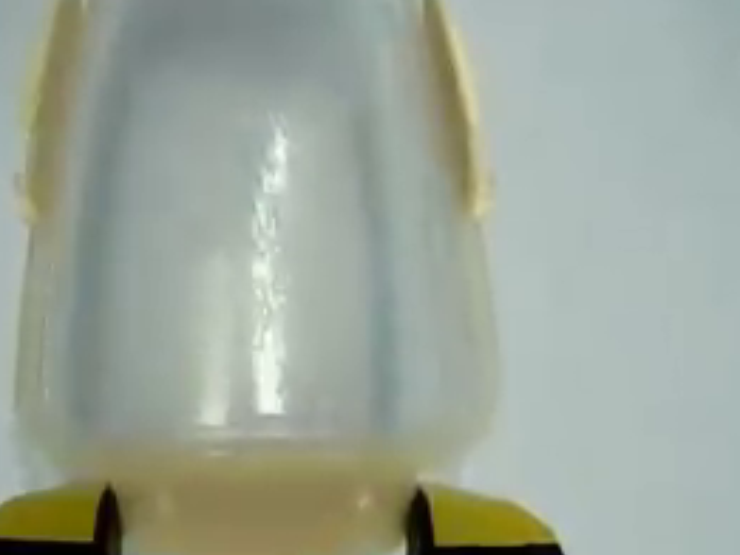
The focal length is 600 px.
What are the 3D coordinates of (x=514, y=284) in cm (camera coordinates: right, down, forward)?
(5.8, 0.3, 23.6)

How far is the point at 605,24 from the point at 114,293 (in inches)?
11.89

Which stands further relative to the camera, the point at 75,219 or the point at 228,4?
the point at 228,4

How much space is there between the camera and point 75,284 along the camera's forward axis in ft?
0.566

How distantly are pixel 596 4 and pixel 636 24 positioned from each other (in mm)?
29

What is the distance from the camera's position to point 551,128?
27.1 centimetres

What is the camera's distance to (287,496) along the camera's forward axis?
0.120m

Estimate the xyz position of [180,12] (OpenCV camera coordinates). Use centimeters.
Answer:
(-8.0, -11.6, 23.5)

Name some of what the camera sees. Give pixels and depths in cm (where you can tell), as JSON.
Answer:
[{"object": "clear plastic food container", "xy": [253, 219]}, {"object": "white table", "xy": [713, 247], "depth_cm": 27.4}]

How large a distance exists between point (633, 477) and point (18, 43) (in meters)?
0.322

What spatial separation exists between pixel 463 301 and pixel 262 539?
0.119 meters

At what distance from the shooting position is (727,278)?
0.886ft

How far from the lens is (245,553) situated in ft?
0.385

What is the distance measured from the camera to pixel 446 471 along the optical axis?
0.196m

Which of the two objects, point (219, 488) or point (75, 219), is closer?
point (219, 488)

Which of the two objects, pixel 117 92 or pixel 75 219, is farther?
pixel 117 92

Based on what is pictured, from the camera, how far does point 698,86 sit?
320mm

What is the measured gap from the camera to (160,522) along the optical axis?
11.3 centimetres
